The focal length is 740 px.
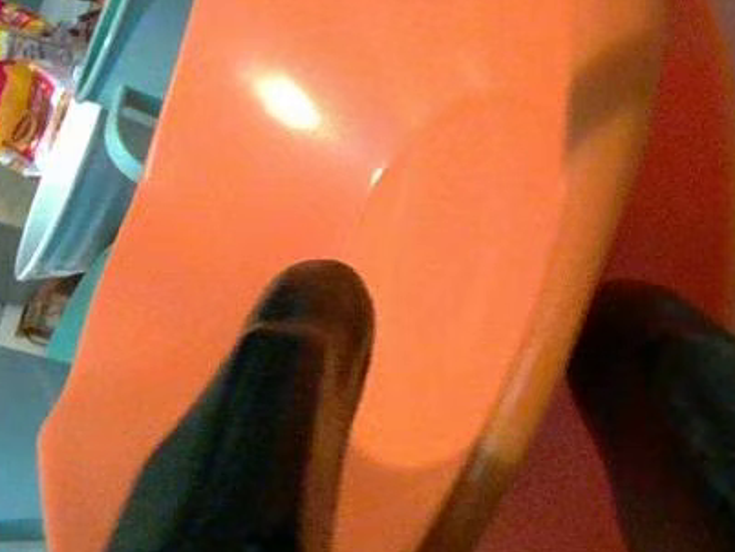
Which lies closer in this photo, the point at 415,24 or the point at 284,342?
the point at 284,342

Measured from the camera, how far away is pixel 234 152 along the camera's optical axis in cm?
21.7

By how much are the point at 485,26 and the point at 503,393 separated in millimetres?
109

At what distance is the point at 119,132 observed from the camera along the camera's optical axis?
0.267 metres

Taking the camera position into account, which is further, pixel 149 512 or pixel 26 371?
pixel 26 371

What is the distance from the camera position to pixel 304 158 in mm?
209

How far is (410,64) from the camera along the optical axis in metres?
0.178

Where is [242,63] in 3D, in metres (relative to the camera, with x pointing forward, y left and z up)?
(0.212, 0.036, 0.061)

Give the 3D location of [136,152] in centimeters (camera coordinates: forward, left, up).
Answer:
(26.6, 8.2, 4.4)

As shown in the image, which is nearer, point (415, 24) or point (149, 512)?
point (149, 512)

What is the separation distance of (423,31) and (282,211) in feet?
0.218

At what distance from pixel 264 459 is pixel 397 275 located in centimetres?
11.6

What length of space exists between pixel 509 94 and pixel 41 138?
1.439 ft

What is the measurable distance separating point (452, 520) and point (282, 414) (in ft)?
0.058

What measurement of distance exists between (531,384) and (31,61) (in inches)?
20.12

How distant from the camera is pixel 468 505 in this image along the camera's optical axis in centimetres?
6.5

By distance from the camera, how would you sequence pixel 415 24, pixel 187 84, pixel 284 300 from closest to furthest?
1. pixel 284 300
2. pixel 415 24
3. pixel 187 84

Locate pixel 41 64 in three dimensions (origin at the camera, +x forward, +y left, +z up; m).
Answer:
(0.494, 0.214, 0.139)

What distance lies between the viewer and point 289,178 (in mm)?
210

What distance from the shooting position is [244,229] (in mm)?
213

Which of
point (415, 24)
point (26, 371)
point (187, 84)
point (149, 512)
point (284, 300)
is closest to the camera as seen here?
point (149, 512)

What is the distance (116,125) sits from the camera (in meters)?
0.267

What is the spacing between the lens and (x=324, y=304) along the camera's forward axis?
0.274 ft
